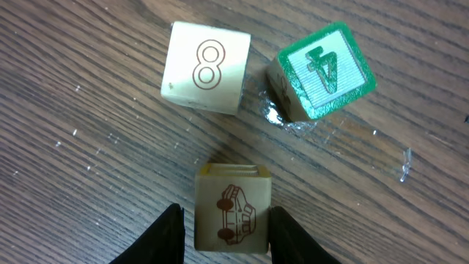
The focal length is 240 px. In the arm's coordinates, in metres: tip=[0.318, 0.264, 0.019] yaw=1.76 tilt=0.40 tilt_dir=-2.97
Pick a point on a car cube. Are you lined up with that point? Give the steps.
Car cube: at (231, 209)
Where the gripper would land: (231, 218)
Error right in the picture ≈ -0.001 m
Error up in the picture ≈ 0.006 m
Picture right, in the arm's axes = (cos(yaw), sin(yaw)) = (cos(1.76), sin(1.76)) = (-0.188, 0.982)
Picture up, in the arm's axes = (-sin(yaw), cos(yaw)) = (-0.982, -0.188)
Move = error right × picture right + error up × picture up = -0.001 × (-0.188, 0.982) + 0.006 × (-0.982, -0.188) = (-0.006, -0.002) m
New position = tip + move = (0.318, 0.264) + (-0.006, -0.002) = (0.312, 0.262) m
Distance to move = √((-0.006)² + (-0.002)²) = 0.006 m
Lined up (within 0.02 m)? 0.006 < 0.02, so yes
